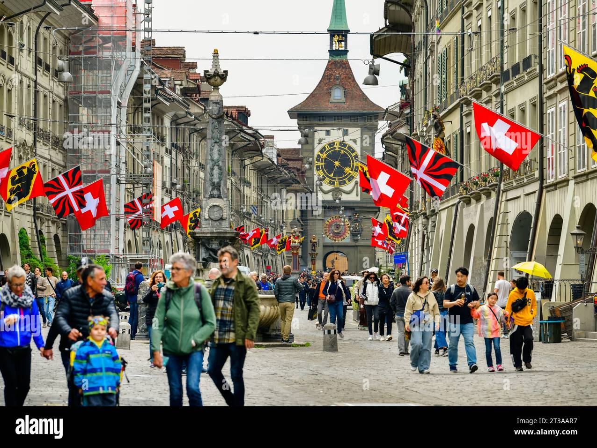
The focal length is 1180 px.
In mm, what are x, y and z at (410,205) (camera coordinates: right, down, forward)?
(6609, -1092, 69824)

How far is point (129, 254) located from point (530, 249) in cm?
2577

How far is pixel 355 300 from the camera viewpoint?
3957cm

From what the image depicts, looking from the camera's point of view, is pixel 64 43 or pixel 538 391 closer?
pixel 538 391

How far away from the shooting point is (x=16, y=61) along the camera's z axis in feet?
161

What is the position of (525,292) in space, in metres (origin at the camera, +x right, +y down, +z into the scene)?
(3.71, 1.11, 19.35)

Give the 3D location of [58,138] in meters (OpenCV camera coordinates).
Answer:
(-11.42, -4.09, 56.20)

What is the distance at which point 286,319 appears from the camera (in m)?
26.0

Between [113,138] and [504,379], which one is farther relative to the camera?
[113,138]

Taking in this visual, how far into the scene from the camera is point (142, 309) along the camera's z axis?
94.0 ft

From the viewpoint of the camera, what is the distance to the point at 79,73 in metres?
57.8

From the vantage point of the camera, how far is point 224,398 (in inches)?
476

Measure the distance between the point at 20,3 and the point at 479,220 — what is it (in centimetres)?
2001

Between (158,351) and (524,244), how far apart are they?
3010cm

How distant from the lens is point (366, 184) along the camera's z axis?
42723 mm

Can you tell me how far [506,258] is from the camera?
124 feet

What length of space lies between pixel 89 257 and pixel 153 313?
33160 millimetres

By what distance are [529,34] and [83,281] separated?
27718 millimetres

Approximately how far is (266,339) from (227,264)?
47.6ft

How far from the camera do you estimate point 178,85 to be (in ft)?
251

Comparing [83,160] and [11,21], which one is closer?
[11,21]

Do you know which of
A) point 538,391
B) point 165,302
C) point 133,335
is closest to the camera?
point 165,302

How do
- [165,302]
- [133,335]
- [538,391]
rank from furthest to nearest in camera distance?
[133,335]
[538,391]
[165,302]
